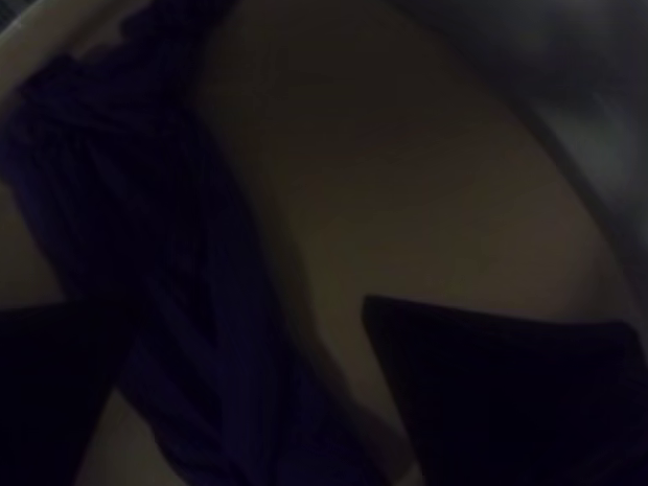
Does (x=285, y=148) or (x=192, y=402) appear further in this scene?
(x=285, y=148)

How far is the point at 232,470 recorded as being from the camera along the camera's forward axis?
26.3 centimetres

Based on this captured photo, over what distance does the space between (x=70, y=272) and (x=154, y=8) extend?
338 mm

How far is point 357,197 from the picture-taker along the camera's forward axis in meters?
0.342

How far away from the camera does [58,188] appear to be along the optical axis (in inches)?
11.50

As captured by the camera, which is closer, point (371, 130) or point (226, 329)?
point (226, 329)

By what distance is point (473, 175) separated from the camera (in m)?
0.352

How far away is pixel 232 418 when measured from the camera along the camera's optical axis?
0.272 metres

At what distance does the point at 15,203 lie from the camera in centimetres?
32.4

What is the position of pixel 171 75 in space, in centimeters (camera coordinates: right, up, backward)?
(-16.2, 18.4, -33.7)

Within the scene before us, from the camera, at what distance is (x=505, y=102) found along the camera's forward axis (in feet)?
1.218

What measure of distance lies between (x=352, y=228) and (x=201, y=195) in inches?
5.63

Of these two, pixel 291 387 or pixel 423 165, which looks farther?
pixel 423 165

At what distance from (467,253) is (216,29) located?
388mm

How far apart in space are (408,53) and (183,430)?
464mm

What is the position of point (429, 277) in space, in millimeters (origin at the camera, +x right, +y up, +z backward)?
(100, -33, -331)

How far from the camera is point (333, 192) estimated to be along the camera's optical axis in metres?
0.342

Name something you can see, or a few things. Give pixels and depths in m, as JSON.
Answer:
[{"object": "shirt", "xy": [172, 235], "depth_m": 0.306}]
